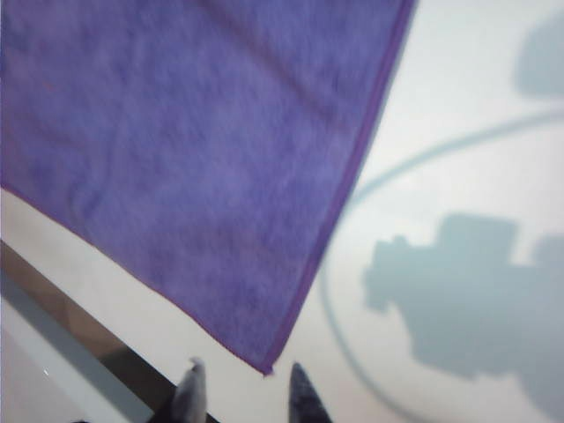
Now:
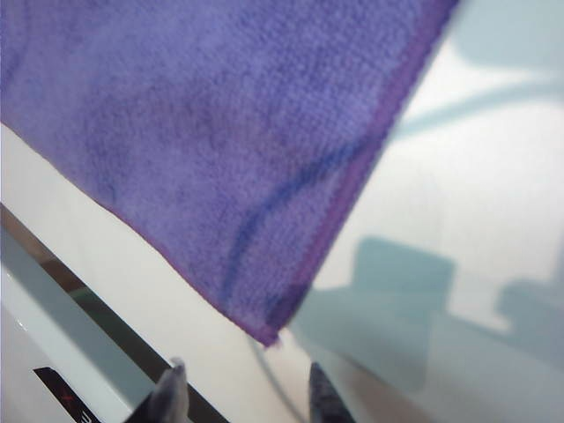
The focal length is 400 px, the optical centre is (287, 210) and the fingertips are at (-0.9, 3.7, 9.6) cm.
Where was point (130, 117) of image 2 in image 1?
[181, 236]
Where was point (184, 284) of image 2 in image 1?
[209, 338]
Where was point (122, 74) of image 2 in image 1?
[178, 211]
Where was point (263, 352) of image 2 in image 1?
[262, 379]
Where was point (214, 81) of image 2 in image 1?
[235, 221]
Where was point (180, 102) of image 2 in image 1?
[214, 228]
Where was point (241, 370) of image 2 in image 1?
[247, 394]
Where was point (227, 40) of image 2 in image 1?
[243, 203]
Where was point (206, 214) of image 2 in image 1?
[226, 291]
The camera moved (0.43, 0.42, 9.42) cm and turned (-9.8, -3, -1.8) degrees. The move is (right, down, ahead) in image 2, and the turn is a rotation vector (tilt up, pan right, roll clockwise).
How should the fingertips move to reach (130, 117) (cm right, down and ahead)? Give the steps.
Same point in image 1: (181, 236)
Lens distortion: small
With the camera's turn undone = (181, 236) rotated by (9.8, 3, 1.8) degrees = (203, 164)
Parallax in x = 203 - 130 = 73 px
Pixels from centre = 203 - 287 = -84 px
Depth = (focal length · move right - pixels from centre · move ahead) / parallax = (400 · 0.43 - (-84) · 9.42) / 73 = (172 - (-791.28)) / 73 = 963.28 / 73 = 13.2 cm
Right of the camera = (x - centre x) · depth / focal length = (130 - 287) · 13.2 / 400 = -5.2 cm
Down from the camera = (y - centre y) · depth / focal length = (117 - 210) · 13.2 / 400 = -3.1 cm
From the fingertips = (right, down, depth) - fingertips = (-5.2, -3.1, 13.2) - (-0.9, 3.7, 9.6) = (-4.3, -6.8, 3.6) cm
Between the fingers? no
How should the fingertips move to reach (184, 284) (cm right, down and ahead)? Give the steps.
Same point in image 1: (209, 338)
Lens distortion: small
With the camera's turn undone = (209, 338) rotated by (9.8, 3, 1.8) degrees = (230, 263)
Parallax in x = 230 - 184 = 46 px
Pixels from centre = 230 - 287 = -57 px
Depth = (focal length · move right - pixels from centre · move ahead) / parallax = (400 · 0.43 - (-57) · 9.42) / 46 = (172 - (-536.94)) / 46 = 708.94 / 46 = 15.4 cm
Right of the camera = (x - centre x) · depth / focal length = (184 - 287) · 15.4 / 400 = -4.0 cm
Down from the camera = (y - centre y) · depth / focal length = (284 - 210) · 15.4 / 400 = 2.8 cm
From the fingertips = (right, down, depth) - fingertips = (-4.0, 2.8, 15.4) - (-0.9, 3.7, 9.6) = (-3.1, -0.9, 5.8) cm
Between the fingers? no
